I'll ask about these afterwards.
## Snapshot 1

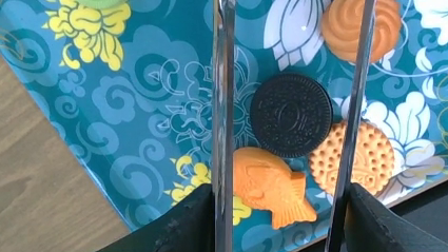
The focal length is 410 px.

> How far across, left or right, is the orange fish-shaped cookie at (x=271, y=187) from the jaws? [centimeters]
left by 0.5
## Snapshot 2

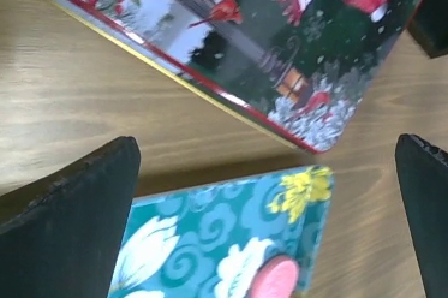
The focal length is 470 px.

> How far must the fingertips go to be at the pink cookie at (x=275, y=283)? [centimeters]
21.9
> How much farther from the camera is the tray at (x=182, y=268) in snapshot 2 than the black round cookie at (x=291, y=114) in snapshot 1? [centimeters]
4.5
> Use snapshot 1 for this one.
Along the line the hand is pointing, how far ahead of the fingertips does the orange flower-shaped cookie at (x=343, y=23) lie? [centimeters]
10.2
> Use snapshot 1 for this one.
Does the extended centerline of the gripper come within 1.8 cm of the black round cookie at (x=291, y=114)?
No
